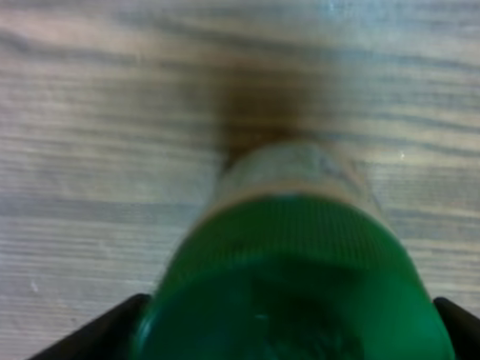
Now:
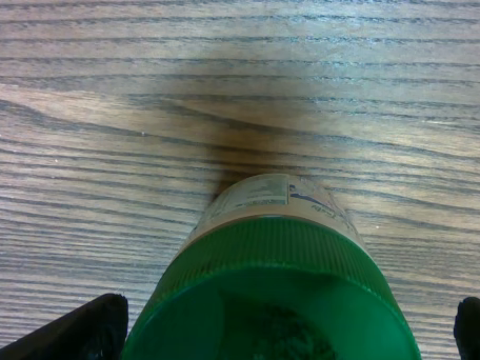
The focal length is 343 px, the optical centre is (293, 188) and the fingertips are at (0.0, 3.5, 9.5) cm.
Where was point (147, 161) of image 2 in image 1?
[146, 91]
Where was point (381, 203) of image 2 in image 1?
[407, 128]
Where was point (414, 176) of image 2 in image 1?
[444, 95]
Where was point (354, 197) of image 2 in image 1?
[376, 122]
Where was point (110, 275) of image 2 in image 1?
[118, 216]
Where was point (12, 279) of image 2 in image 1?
[20, 222]
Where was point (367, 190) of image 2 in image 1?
[391, 113]
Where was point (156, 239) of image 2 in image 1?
[162, 177]
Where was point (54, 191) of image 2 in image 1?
[50, 127]
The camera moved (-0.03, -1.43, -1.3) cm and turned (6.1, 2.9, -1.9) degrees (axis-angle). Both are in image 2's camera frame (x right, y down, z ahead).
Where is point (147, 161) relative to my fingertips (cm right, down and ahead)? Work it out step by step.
Same point in image 1: (146, 91)
Lens distortion: small
With the camera's turn undone = (146, 91) rotated by (-6.1, -2.9, 1.9) degrees = (132, 123)
Shift in y = 123 − 161 = -38 px
Pixels from centre = 123 − 188 = -65 px
Depth = (focal length × move down − pixels from centre × move ahead) ÷ shift = (343 × (-1.43) − (-65) × (-1.3)) ÷ (-38) = (-490.49 − 84.5) ÷ (-38) = -574.99 ÷ (-38) = 15.1 cm
Right of the camera = (x − centre x) × depth ÷ focal length = (147 − 293) × 15.1 ÷ 343 = -6.4 cm
Down from the camera = (y − centre y) × depth ÷ focal length = (161 − 188) × 15.1 ÷ 343 = -1.2 cm
From the fingertips = (right, down, depth) − fingertips = (-6.4, -1.2, 15.1) − (0.0, 3.5, 9.5) = (-6.4, -4.7, 5.6) cm
Would closing now pinch that exact spot? no
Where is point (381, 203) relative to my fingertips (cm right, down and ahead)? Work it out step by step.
Same point in image 1: (407, 128)
Lens distortion: small
With the camera's turn undone = (407, 128) rotated by (-6.1, -2.9, 1.9) degrees = (388, 169)
Shift in y = 169 − 203 = -34 px
Pixels from centre = 169 − 188 = -19 px
Depth = (focal length × move down − pixels from centre × move ahead) ÷ shift = (343 × (-1.43) − (-19) × (-1.3)) ÷ (-34) = (-490.49 − 24.7) ÷ (-34) = -515.19 ÷ (-34) = 15.2 cm
Right of the camera = (x − centre x) × depth ÷ focal length = (381 − 293) × 15.2 ÷ 343 = 3.9 cm
Down from the camera = (y − centre y) × depth ÷ focal length = (203 − 188) × 15.2 ÷ 343 = 0.7 cm
From the fingertips = (right, down, depth) − fingertips = (3.9, 0.7, 15.2) − (0.0, 3.5, 9.5) = (3.9, -2.8, 5.7) cm
Would closing now pinch that exact spot? no
